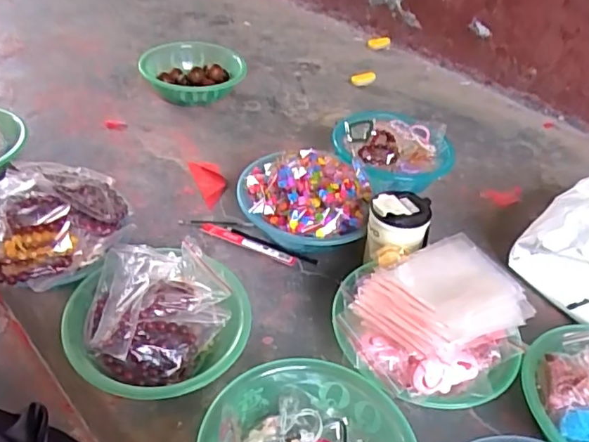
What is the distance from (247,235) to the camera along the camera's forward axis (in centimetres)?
94.3

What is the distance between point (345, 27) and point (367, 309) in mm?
1210

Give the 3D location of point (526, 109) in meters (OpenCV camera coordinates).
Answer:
(0.555, -0.265, 1.381)

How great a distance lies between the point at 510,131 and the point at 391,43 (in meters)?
0.456

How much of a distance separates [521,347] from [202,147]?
2.380 feet

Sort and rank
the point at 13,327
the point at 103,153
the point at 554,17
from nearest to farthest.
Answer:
the point at 13,327 → the point at 103,153 → the point at 554,17

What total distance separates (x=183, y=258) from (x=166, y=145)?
1.440ft

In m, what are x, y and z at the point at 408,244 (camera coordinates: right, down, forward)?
(0.163, 0.034, 0.811)

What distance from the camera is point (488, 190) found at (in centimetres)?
111.0

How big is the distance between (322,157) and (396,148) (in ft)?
0.556

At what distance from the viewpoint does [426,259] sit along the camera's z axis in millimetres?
755

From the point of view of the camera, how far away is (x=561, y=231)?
83.8 centimetres

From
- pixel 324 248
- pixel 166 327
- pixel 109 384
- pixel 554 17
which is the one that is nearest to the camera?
pixel 109 384

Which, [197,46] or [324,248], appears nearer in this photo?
[324,248]

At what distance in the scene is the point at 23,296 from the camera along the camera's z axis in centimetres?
79.3

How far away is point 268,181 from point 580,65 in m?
0.825

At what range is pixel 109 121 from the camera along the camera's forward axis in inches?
47.67

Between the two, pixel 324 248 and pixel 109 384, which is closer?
pixel 109 384

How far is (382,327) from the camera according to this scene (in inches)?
26.52

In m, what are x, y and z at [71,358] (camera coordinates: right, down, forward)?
(-0.277, 0.170, 0.662)

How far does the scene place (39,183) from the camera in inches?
32.09

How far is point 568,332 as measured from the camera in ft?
2.480

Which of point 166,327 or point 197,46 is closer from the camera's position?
point 166,327
